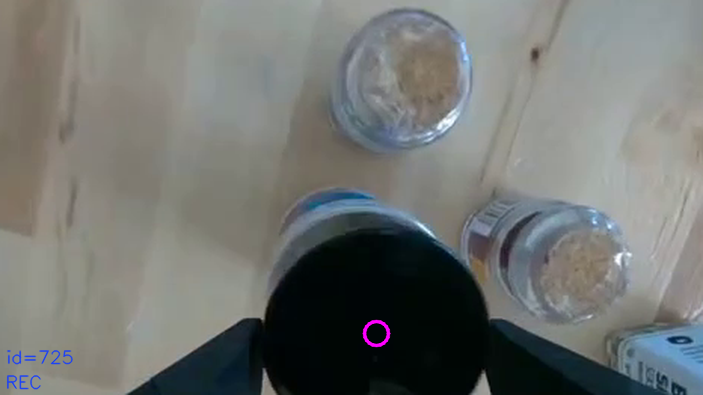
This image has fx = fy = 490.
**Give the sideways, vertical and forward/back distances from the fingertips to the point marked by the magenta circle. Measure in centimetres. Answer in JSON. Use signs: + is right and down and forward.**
{"right_cm": -0.1, "down_cm": -0.6, "forward_cm": -0.8}

